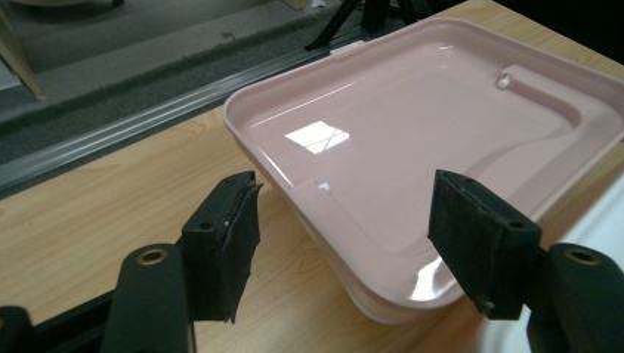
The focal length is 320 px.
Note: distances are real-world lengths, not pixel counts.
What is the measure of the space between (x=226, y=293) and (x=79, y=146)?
1.238m

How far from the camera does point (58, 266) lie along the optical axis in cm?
22.6

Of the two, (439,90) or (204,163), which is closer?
(439,90)

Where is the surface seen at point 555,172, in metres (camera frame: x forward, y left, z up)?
(0.177, -0.135, 0.003)

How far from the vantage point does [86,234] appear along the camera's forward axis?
0.241 metres

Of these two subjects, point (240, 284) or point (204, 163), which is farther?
point (204, 163)

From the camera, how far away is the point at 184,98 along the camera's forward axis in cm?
120.2

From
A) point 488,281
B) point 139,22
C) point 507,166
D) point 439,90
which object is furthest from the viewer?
point 139,22

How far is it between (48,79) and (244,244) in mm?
1548

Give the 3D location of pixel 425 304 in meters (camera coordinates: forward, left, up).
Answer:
(0.116, -0.041, -0.046)

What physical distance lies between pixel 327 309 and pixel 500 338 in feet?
0.391

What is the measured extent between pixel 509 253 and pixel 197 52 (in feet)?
4.910

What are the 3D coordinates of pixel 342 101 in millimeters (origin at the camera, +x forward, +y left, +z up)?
(224, -21, 53)

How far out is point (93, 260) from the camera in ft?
0.754

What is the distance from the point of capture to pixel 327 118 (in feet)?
0.697

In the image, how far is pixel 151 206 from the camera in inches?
10.18

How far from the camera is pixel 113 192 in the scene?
10.37 inches

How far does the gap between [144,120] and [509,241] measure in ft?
4.111

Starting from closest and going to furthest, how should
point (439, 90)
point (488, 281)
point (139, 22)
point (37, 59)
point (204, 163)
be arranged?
point (488, 281) → point (439, 90) → point (204, 163) → point (37, 59) → point (139, 22)

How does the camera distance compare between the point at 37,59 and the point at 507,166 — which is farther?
the point at 37,59

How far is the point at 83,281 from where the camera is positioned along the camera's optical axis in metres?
0.221

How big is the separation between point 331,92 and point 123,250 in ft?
0.629

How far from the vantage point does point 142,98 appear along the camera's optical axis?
1.187m
